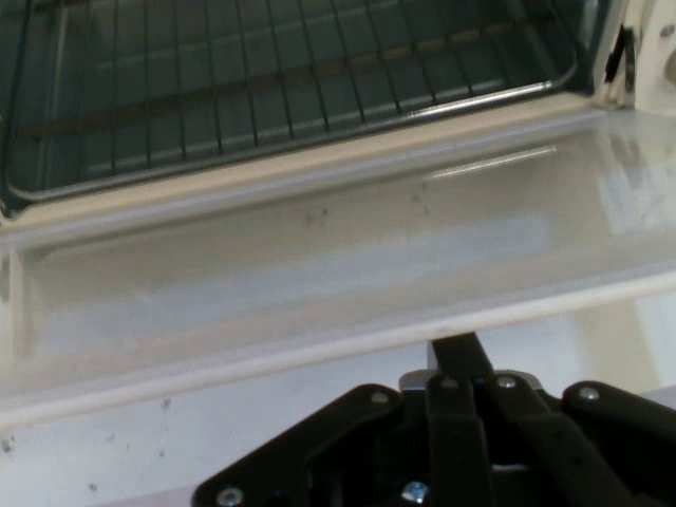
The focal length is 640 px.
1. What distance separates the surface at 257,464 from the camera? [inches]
about 4.4 in
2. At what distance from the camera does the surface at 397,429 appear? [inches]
about 5.2 in
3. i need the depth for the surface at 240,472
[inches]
about 4.3 in
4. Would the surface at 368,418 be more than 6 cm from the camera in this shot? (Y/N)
Y
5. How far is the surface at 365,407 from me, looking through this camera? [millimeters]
about 130 mm
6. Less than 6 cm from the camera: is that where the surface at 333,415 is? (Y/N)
N
